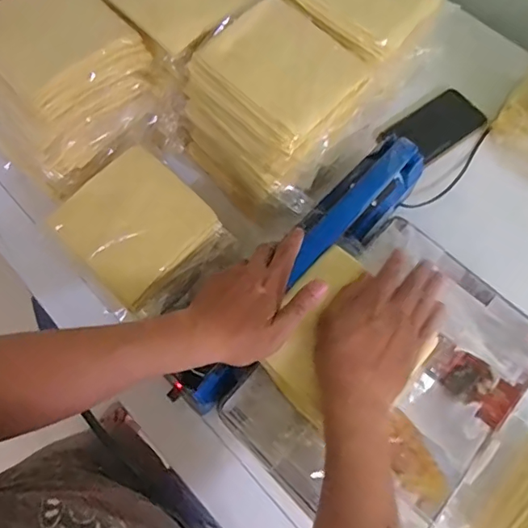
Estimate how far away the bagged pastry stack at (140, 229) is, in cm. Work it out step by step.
Edge pixels: (89, 179), (190, 281)
Actual size across the line of sight ≈ 15.9 cm
Size in the image = √((190 − 89)² + (281 − 179)²) = 144 px
Focal length ≈ 480 px
Distance from the camera = focal length × actual size / size in the image = 480 × 15.9 / 144 = 53.0 cm
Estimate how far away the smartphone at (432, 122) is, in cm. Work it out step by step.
Edge pixels: (377, 143), (456, 90)
Actual size across the line of sight ≈ 13.8 cm
Size in the image = √((456 − 377)² + (143 − 90)²) = 95 px
Distance from the camera = focal length × actual size / size in the image = 480 × 13.8 / 95 = 69.7 cm
